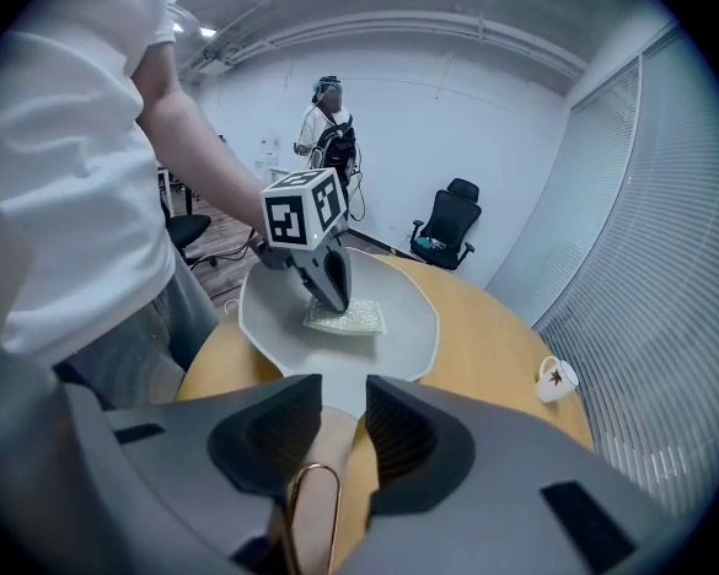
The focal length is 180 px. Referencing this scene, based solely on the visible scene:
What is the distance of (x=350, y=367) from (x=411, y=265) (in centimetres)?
48.3

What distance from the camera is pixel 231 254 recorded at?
1682 mm

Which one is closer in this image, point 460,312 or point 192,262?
point 460,312

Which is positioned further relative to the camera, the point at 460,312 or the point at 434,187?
the point at 434,187

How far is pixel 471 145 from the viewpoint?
1.595m

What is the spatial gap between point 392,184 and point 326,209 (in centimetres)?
248.4

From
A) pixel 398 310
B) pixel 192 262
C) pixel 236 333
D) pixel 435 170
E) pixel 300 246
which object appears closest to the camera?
pixel 300 246

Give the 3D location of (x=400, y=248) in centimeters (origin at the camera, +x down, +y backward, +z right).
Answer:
(-54.8, -255.5, 57.6)

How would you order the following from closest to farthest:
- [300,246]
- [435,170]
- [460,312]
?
1. [300,246]
2. [460,312]
3. [435,170]

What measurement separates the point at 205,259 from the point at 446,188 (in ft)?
8.955

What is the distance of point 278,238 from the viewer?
0.188m

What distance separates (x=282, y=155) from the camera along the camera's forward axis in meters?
2.641

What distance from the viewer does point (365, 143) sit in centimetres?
216.6

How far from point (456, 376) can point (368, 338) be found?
7.86 inches

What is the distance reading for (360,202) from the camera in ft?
8.435

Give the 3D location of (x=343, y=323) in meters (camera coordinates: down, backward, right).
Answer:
(0.057, -0.282, -0.025)

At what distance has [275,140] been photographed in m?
2.517

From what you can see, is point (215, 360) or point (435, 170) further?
point (435, 170)

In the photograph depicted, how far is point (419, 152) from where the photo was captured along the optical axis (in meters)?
1.918

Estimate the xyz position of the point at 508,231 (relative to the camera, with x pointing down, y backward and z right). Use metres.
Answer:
(-0.610, -1.702, 1.651)

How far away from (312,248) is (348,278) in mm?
116

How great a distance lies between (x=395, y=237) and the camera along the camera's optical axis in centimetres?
253.8

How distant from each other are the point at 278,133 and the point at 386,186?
2.185 metres
